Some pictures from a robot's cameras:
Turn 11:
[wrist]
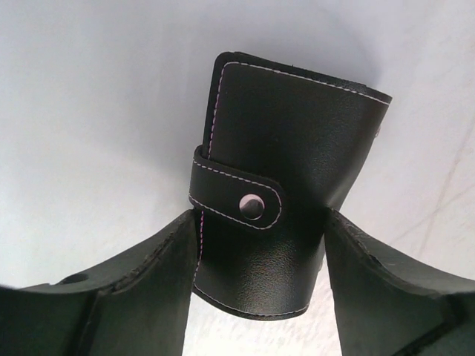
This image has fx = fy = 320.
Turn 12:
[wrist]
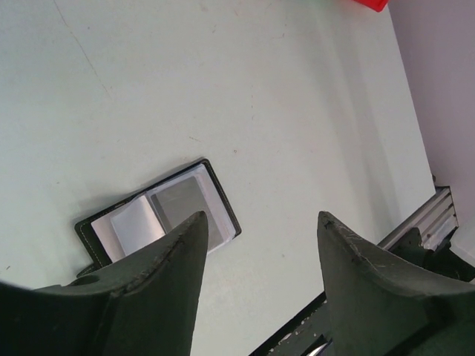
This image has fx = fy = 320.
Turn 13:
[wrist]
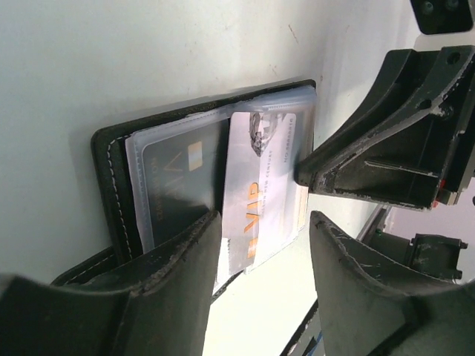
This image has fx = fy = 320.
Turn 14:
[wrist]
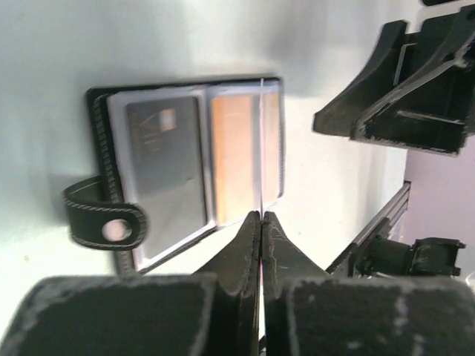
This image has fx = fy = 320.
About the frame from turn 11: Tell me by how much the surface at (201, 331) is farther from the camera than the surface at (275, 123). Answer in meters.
Roughly 0.078 metres.
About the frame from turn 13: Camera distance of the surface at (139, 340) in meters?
Roughly 0.063 metres.
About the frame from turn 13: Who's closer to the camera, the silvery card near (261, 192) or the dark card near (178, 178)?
The dark card.
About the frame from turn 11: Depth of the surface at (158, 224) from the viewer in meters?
Roughly 0.167 metres.
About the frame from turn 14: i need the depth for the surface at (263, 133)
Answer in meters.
Roughly 0.238 metres.
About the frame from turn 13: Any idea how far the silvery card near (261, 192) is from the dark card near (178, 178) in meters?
Roughly 0.060 metres.
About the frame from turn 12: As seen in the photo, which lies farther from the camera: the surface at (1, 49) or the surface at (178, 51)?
The surface at (178, 51).
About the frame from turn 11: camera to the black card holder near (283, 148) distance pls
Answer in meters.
Roughly 0.117 metres.
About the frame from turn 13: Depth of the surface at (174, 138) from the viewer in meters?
Roughly 0.121 metres.
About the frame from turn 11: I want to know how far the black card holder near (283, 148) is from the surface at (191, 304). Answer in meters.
Roughly 0.118 metres.
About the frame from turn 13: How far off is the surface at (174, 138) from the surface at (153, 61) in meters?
Roughly 0.027 metres.
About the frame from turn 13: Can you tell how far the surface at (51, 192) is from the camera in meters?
Roughly 0.095 metres.
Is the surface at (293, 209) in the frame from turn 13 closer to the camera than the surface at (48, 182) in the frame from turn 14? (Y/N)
N.
